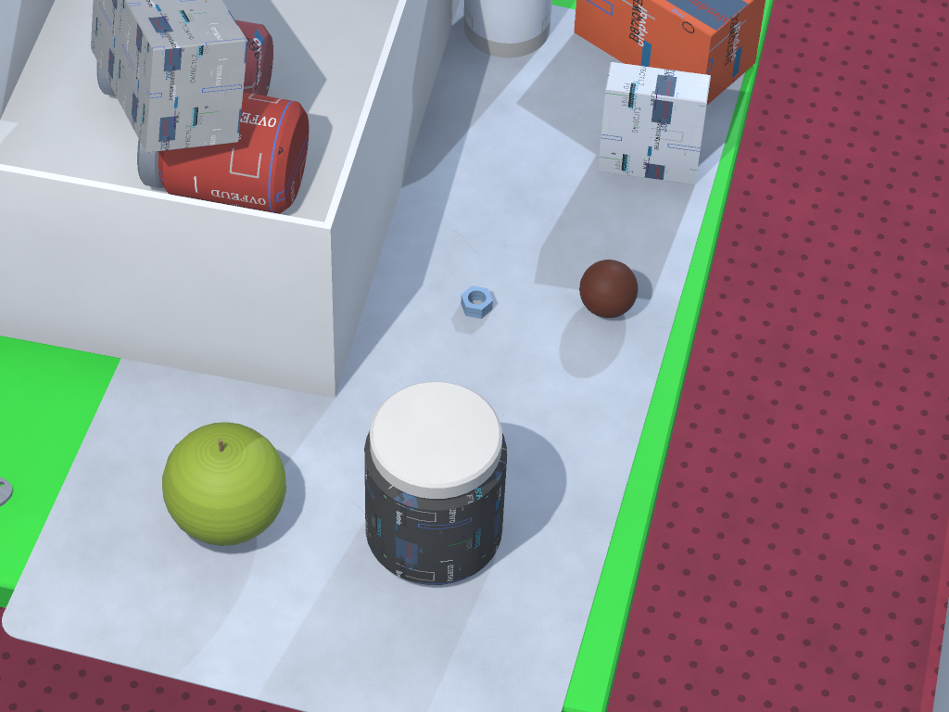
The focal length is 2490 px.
The jar at (x=435, y=483) sits 1.48 metres from the camera.
The z-distance from the camera to the spot at (x=220, y=192) is 1.71 metres.
The box at (x=652, y=122) has a depth from the camera of 1.73 metres.
A straight line from the box at (x=652, y=122) to the jar at (x=435, y=483) would be 0.38 metres long.
In the real scene, the spot at (x=284, y=339) and the nut at (x=476, y=296) are separated by 0.16 metres, point to point.
In this photo, of the spot at (x=45, y=651) and the nut at (x=476, y=296), the one closer to the camera is the nut at (x=476, y=296).
Straight-line distance, the spot at (x=692, y=57) to the spot at (x=220, y=192): 0.36 metres.
